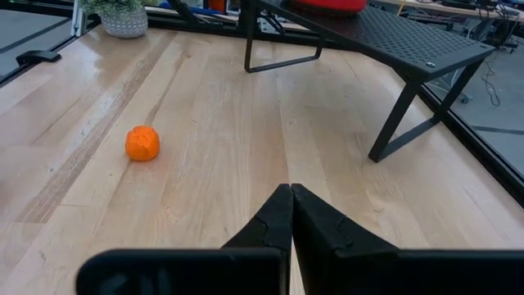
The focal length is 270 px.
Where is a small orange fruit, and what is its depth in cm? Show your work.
Position in the image: (142, 140)
Edges: (142, 125), (142, 161)
Size in pixels = 161 - 125 = 36 px
Physical size: about 4.1 cm
Distance = focal length * physical size / size in pixels = 270 * 4.1 / 36 = 30.8 cm
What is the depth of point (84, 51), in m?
0.515
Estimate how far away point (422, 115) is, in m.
0.487
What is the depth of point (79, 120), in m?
0.355
